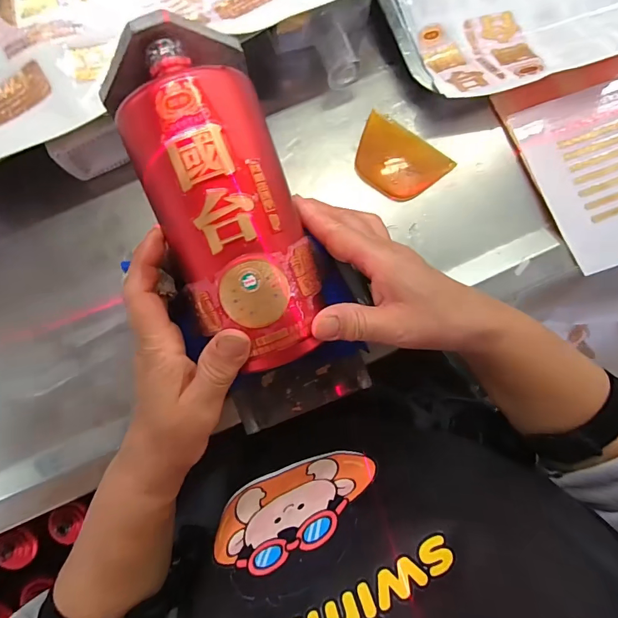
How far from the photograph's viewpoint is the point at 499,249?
34.7 cm

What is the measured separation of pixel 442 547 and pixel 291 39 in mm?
391

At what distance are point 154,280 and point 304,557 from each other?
0.182 meters

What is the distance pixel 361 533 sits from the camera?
22.1 centimetres

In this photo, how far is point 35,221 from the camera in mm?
345

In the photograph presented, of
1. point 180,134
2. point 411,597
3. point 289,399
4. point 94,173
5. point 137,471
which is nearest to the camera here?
point 411,597

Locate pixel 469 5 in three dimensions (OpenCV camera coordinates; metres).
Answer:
(0.150, -0.285, 0.371)

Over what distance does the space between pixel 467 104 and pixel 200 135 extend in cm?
27.6

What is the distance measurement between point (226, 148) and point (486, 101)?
0.271 m

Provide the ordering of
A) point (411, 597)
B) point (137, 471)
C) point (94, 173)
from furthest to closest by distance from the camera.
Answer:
1. point (94, 173)
2. point (137, 471)
3. point (411, 597)

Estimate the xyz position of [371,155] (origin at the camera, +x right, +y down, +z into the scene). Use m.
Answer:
(0.055, -0.135, 0.348)

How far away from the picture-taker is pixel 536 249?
0.345 meters

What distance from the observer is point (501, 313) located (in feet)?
0.800

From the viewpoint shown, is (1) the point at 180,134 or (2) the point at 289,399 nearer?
(1) the point at 180,134

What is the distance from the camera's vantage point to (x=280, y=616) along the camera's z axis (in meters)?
0.200

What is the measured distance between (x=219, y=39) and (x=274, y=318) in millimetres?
185

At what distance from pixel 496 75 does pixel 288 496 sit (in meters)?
0.381

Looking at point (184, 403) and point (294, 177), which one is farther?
point (294, 177)

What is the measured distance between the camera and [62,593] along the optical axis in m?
0.251

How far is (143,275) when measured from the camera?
0.762 ft

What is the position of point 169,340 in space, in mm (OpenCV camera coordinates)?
(-82, 18, 233)

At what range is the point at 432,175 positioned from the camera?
1.149ft

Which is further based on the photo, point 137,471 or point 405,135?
point 405,135
